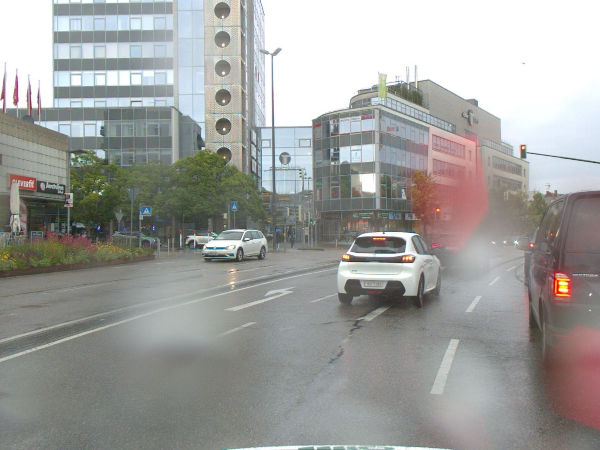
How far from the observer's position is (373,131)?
7524 centimetres

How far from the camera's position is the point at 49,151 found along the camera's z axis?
41909 millimetres

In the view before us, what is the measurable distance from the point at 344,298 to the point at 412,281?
148cm

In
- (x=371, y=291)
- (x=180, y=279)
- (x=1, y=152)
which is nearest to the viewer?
(x=371, y=291)

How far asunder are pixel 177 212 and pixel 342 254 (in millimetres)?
59317

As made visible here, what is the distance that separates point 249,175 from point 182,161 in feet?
26.1

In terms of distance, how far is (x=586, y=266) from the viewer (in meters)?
6.04

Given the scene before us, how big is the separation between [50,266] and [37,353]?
45.9 ft

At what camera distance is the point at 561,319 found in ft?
20.0

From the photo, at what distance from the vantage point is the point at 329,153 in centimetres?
7908

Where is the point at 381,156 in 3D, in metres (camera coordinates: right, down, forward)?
(10.15, -8.11, 75.51)

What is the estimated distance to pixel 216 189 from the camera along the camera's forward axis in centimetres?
6880

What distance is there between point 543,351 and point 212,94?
74.0 meters

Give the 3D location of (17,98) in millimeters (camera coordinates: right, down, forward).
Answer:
(-18331, -7837, 39788)

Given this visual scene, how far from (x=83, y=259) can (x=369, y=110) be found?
57.9 meters

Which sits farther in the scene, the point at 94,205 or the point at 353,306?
the point at 94,205

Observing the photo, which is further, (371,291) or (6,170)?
(6,170)

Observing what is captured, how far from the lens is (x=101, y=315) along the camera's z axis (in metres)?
10.7

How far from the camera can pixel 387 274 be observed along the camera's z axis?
11.5 m

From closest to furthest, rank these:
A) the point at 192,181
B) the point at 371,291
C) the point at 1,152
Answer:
the point at 371,291 → the point at 1,152 → the point at 192,181

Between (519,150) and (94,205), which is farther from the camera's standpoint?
(94,205)

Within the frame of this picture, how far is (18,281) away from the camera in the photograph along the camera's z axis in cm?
1755

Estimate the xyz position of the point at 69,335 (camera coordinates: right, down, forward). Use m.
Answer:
(-3.29, 1.50, 8.76)
